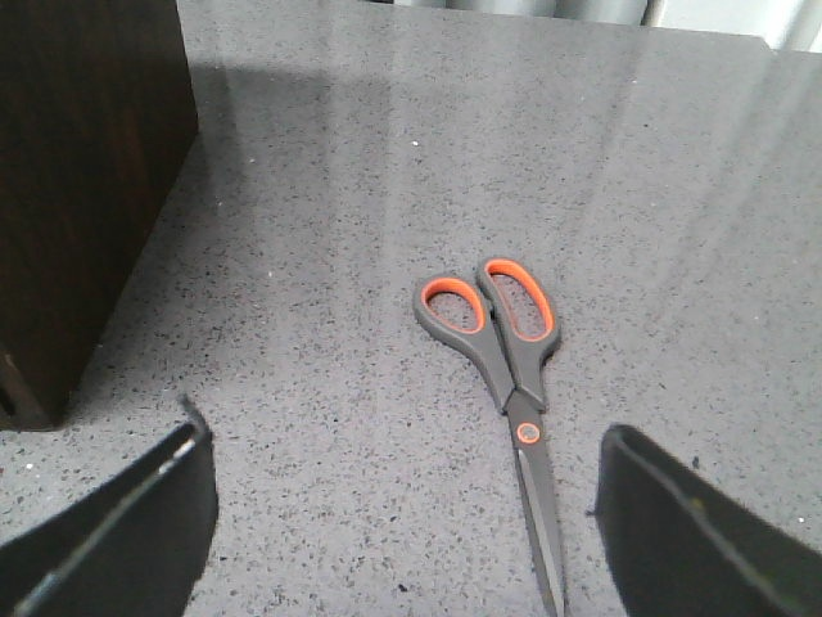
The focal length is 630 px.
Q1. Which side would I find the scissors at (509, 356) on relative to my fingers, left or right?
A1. right

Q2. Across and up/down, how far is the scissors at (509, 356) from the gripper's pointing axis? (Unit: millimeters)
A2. 51 mm right, 75 mm down

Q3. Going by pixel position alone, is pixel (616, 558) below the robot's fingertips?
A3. yes

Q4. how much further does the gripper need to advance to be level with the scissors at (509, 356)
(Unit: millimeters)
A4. approx. 197 mm

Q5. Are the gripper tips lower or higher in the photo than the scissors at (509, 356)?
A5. lower

